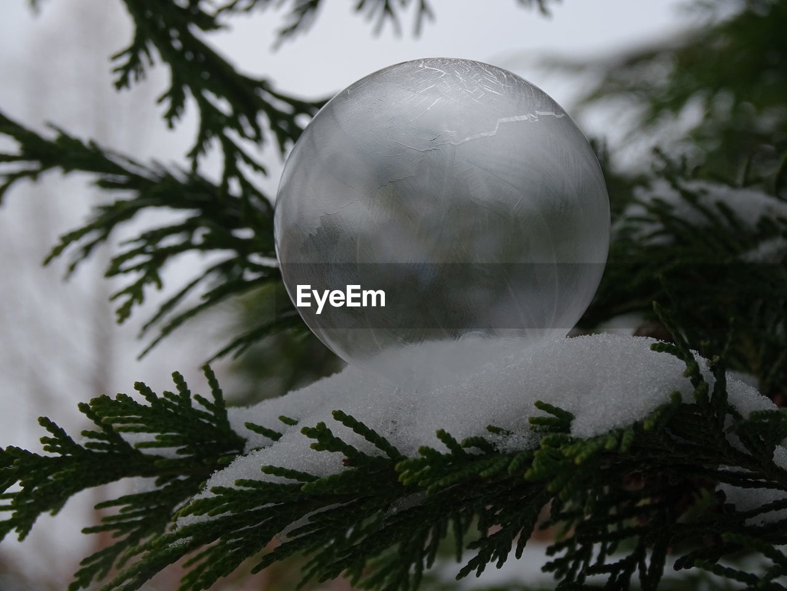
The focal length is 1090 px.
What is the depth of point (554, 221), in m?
0.207
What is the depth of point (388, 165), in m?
0.204
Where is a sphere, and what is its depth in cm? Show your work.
Location: (440, 219)
Endpoints: (280, 261), (601, 174)
Size in the image = sqrt((601 - 280)**2 + (261 - 174)**2) = 333 px
True size ~ 6.4 cm
Depth = focal length * true size / size in the image = 1090 * 6.4 / 333 = 20.9 cm
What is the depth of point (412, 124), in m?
0.206
